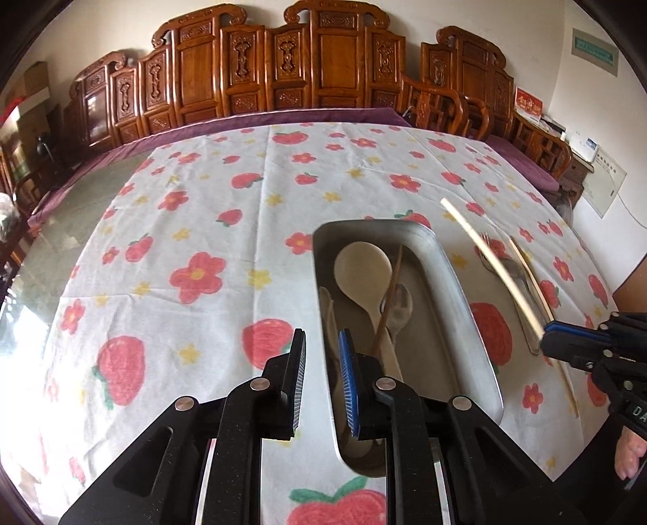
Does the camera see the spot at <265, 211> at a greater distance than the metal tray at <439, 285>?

Yes.

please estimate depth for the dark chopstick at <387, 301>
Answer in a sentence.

It's 221 mm away.

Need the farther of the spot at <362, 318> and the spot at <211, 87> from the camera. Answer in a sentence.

That would be the spot at <211, 87>.

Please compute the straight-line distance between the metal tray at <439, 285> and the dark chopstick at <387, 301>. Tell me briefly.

54 mm

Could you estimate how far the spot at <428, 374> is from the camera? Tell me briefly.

Around 193 mm.

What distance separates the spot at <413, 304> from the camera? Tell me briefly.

Looks like 237 mm.

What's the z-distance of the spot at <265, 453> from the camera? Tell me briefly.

Somewhere near 151 mm.

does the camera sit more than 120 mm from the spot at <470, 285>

Yes.

